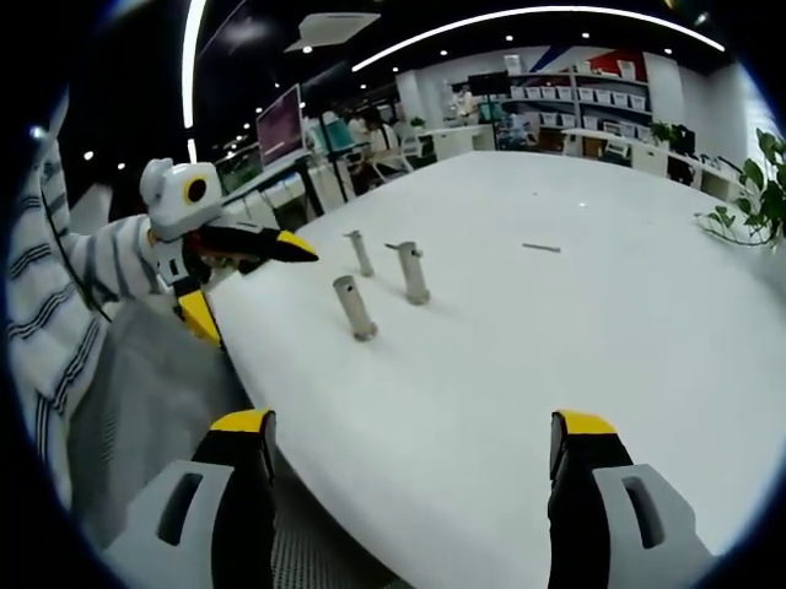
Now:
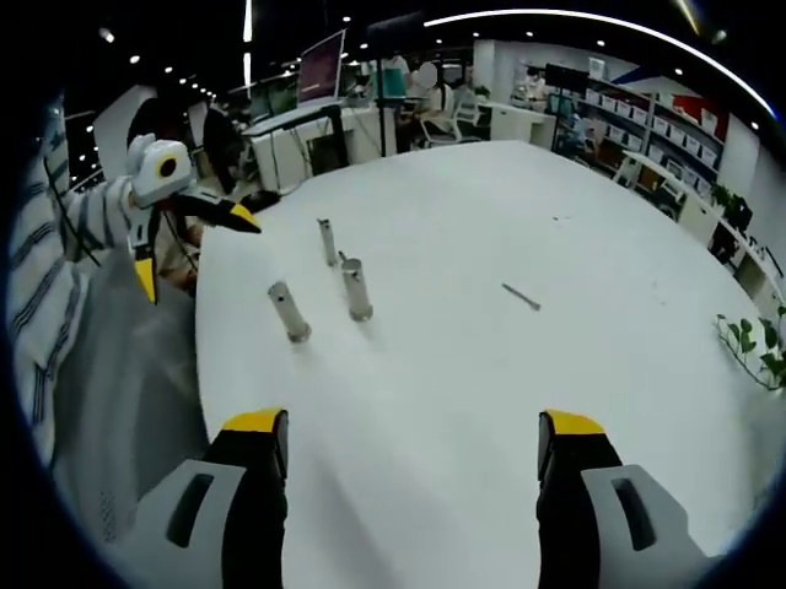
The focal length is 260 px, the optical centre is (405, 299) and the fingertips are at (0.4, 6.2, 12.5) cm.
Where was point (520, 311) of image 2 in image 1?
[547, 257]
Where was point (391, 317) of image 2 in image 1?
[449, 293]
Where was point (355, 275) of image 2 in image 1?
[413, 253]
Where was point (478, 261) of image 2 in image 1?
[493, 237]
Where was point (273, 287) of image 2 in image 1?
[337, 281]
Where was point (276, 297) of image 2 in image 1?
[345, 288]
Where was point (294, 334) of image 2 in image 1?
[361, 333]
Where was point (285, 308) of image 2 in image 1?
[350, 305]
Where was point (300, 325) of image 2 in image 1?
[366, 323]
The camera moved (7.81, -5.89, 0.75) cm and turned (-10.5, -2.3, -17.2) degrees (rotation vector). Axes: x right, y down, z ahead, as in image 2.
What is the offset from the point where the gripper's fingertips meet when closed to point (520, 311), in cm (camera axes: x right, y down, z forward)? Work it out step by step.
Same point in image 1: (547, 257)
Lens distortion: too large to triangulate
Estimated depth ≈ 26.3 cm
Right of the camera ≈ 12.5 cm
Down from the camera ≈ 1.3 cm
Offset = (right, down, depth) − fingertips = (12.5, 1.3, 26.3) − (0.4, 6.2, 12.5) = (12.1, -4.9, 13.8) cm
If I closed now, would that point be between the fingertips? no
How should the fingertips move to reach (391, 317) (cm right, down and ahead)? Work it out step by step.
Same point in image 1: (449, 293)
Lens distortion: small
With the camera's turn undone = (449, 293) rotated by (10.5, 2.3, 17.2) degrees = (468, 260)
Parallax in x = 468 − 391 = 77 px
Pixels from centre = 468 − 405 = 63 px
Depth = (focal length × move right − pixels from centre × move ahead) ÷ parallax = (260 × 7.81 − 63 × 0.75) ÷ 77 = (2030.6 − 47.25) ÷ 77 = 1983.35 ÷ 77 = 25.8 cm
Right of the camera = (x − centre x) × depth ÷ focal length = (391 − 405) × 25.8 ÷ 260 = -1.4 cm
Down from the camera = (y − centre y) × depth ÷ focal length = (317 − 299) × 25.8 ÷ 260 = 1.8 cm
Offset = (right, down, depth) − fingertips = (-1.4, 1.8, 25.8) − (0.4, 6.2, 12.5) = (-1.8, -4.4, 13.3) cm
If I closed now, would that point be between the fingertips? no
